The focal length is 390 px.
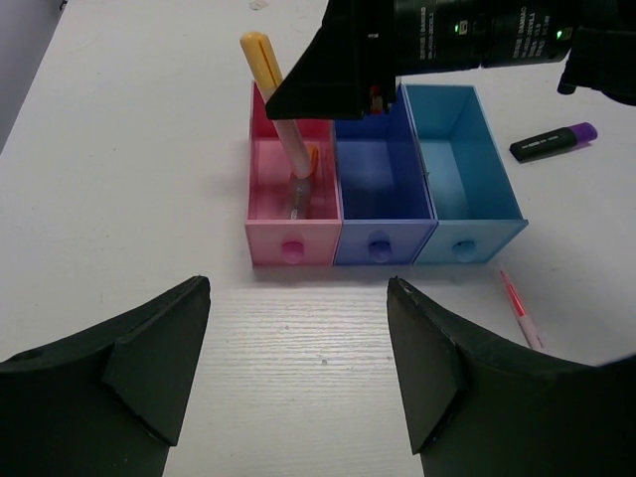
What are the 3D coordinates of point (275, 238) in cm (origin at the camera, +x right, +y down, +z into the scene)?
(-2.8, -0.3, 31.5)

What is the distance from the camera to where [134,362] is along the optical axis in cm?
8.9

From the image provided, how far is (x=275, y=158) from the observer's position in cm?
41.4

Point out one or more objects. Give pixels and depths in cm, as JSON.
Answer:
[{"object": "pink bin", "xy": [291, 243], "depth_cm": 32.1}]

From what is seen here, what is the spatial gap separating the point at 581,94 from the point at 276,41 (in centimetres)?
40.8

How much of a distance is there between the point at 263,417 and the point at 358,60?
26.5 cm

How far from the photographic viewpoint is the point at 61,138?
0.421 meters

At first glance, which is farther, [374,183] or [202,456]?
[374,183]

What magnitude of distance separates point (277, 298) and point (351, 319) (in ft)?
0.218

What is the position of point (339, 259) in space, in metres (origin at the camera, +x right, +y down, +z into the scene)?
(0.026, 0.016, 0.351)

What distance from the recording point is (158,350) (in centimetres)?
10.1

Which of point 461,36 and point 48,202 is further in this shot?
point 48,202

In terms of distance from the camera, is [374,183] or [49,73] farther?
[49,73]

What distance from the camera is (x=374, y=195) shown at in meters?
0.400

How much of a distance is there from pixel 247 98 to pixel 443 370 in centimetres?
44.2

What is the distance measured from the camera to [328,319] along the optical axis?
336 mm

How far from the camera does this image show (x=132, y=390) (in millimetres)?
88

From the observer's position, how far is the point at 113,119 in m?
0.438
